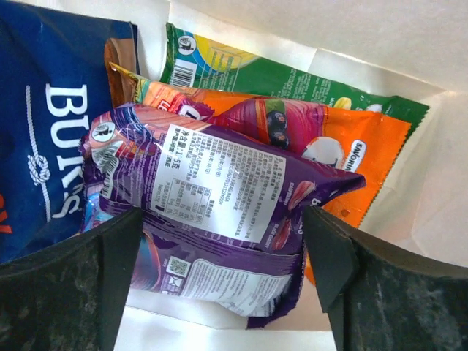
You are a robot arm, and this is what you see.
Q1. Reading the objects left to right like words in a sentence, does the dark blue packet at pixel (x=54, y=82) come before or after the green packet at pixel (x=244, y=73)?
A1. before

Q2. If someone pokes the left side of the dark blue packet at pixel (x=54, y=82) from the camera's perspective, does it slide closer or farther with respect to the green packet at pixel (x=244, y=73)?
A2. closer

